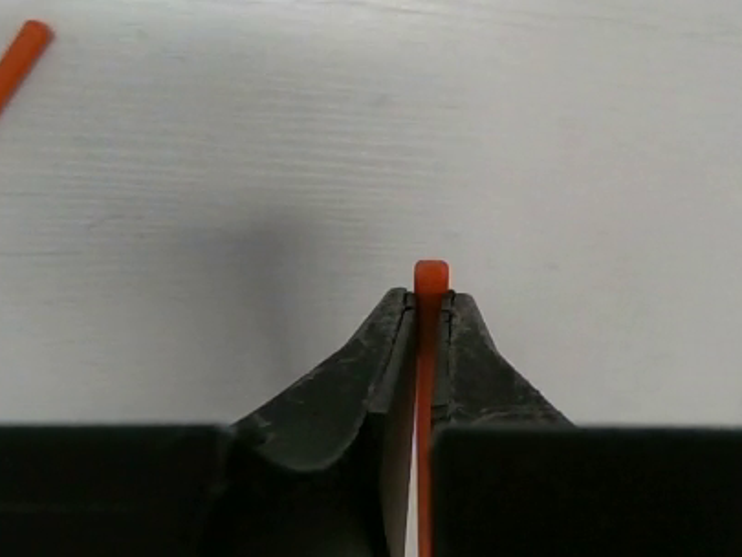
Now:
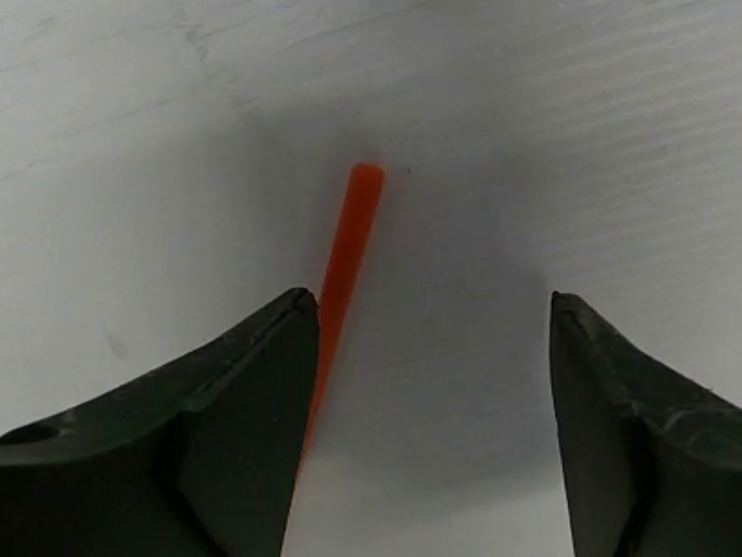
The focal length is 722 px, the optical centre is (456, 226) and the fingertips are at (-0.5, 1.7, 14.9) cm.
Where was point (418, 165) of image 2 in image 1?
[84, 41]
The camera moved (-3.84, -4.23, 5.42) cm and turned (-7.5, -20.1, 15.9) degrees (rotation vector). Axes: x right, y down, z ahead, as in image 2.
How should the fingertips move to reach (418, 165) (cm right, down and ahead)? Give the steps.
In image 1: (84, 41)
Lens distortion: small
Without the rotation = (84, 41) rotated by (7.5, 20.1, -15.9) degrees = (312, 33)
Disparity in y = 33 − 165 = -132 px
Pixels from centre = 33 − 226 = -193 px
Depth = (focal length × move down − pixels from centre × move ahead) / disparity = (722 × (-4.23) − (-193) × 5.42) / (-132) = (-3054.06 − (-1046.06)) / (-132) = -2008 / (-132) = 15.2 cm
Right of the camera = (x − centre x) × depth / focal length = (418 − 456) × 15.2 / 722 = -0.8 cm
Down from the camera = (y − centre y) × depth / focal length = (165 − 226) × 15.2 / 722 = -1.3 cm
Offset = (right, down, depth) − fingertips = (-0.8, -1.3, 15.2) − (-0.5, 1.7, 14.9) = (-0.3, -3.0, 0.3) cm
Between the fingers? no
